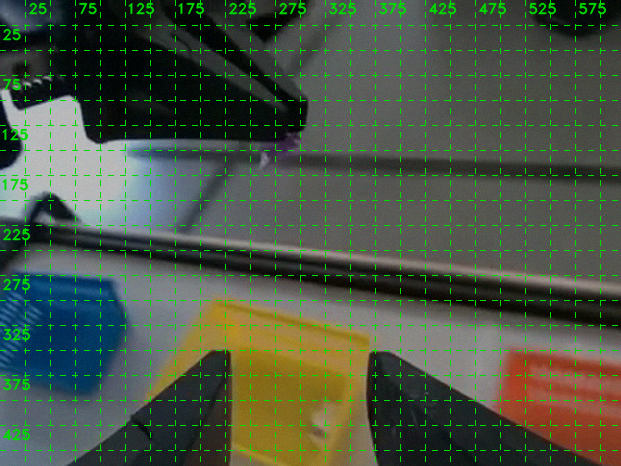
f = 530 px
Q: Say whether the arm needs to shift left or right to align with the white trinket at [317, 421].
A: Right
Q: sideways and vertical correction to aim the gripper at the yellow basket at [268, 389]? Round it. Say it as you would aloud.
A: Zero inches left / seven inches down
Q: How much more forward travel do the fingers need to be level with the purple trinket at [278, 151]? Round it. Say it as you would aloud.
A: Four inches
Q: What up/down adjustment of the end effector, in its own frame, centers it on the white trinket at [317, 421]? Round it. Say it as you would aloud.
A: Seven inches down
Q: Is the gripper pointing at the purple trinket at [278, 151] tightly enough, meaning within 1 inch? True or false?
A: False
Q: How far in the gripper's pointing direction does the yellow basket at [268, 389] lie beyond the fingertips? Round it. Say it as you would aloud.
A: Twelve inches
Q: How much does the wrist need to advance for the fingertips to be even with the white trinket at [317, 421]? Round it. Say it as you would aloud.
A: Ten inches
